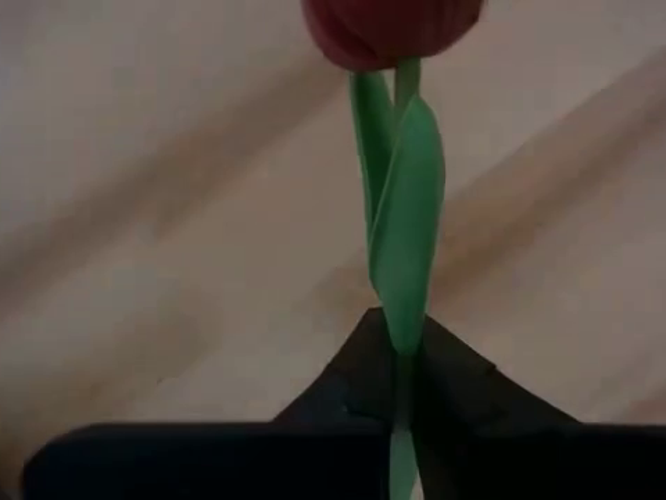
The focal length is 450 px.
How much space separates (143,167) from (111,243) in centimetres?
2.8

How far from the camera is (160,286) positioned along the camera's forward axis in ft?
0.502

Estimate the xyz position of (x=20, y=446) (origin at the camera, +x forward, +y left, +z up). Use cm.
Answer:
(16.5, 11.1, -7.0)

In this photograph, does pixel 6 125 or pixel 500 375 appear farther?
pixel 6 125

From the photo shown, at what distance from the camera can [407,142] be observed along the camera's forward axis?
0.093 meters

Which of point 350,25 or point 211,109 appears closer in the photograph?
point 350,25

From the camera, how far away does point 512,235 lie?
142mm

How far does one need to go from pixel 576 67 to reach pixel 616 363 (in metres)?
0.097

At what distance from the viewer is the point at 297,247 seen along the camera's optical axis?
0.148 meters

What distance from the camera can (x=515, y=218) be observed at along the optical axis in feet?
0.463

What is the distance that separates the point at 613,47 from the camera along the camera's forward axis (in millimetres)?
132

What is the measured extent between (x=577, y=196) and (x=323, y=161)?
0.082 metres

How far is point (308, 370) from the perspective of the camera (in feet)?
0.503

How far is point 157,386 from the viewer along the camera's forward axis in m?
0.158

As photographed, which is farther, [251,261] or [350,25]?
[251,261]

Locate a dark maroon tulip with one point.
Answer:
(391, 21)

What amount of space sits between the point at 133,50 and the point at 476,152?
0.112 metres

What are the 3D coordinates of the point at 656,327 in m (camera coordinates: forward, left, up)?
(0.142, -0.108, -0.026)
